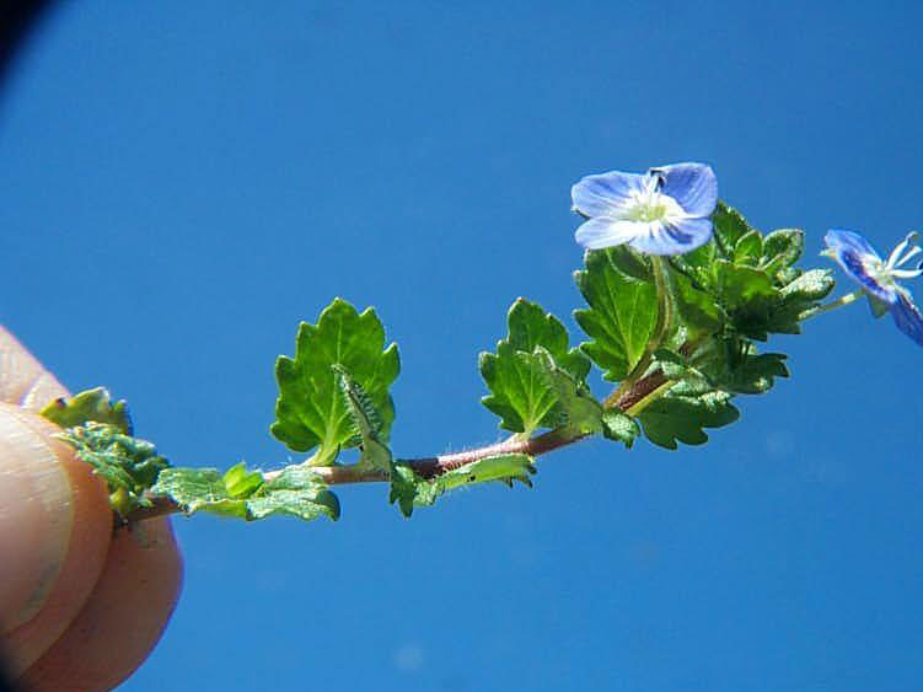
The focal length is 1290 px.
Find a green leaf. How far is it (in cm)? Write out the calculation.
Pixel: (251, 498)
Endpoints: (155, 486), (337, 500)
Apparent size = sqrt((337 - 155)^2 + (500 - 486)^2) = 183 px
Actual size ≈ 1.3 cm
Distance from the camera = focal length * actual size / apparent size = 1290 * 1.3 / 183 = 9.2 cm
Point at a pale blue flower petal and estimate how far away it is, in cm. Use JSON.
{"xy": [674, 236], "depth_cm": 8.5}
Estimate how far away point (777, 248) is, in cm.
9.3
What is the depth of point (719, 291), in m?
0.09
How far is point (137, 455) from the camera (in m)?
0.10
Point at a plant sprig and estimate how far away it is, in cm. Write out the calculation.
Pixel: (527, 382)
Endpoints: (109, 487), (915, 309)
Apparent size = sqrt((915 - 109)^2 + (487 - 309)^2) = 825 px
Actual size ≈ 6.0 cm
Distance from the camera = focal length * actual size / apparent size = 1290 * 6.0 / 825 = 9.4 cm
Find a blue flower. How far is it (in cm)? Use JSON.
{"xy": [648, 209], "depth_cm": 8.8}
